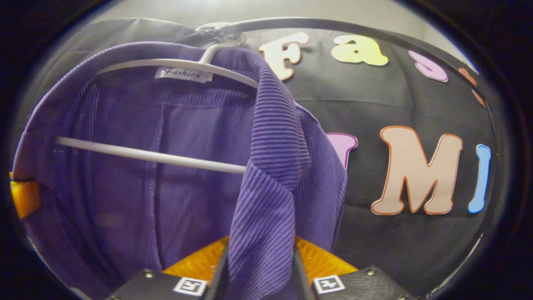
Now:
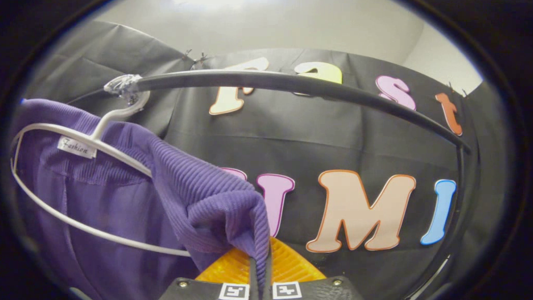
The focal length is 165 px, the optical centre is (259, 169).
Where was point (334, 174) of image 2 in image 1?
[393, 130]
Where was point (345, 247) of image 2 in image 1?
[406, 209]
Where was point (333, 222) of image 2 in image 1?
[396, 180]
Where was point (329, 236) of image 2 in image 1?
[393, 196]
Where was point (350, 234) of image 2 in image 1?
[412, 194]
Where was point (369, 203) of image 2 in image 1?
[427, 161]
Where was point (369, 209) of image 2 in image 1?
[428, 167]
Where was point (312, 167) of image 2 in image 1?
[371, 126]
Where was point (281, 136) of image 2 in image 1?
[338, 97]
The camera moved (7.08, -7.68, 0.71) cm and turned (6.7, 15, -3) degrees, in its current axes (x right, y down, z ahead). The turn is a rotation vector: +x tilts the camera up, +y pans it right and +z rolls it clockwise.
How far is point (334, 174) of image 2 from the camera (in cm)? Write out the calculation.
Match in image 1: (393, 130)
Lens distortion: too large to triangulate
Depth by eye ≈ 43.1 cm
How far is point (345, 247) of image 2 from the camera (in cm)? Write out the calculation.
Match in image 1: (406, 209)
Lens distortion: too large to triangulate
Depth by eye ≈ 41.9 cm
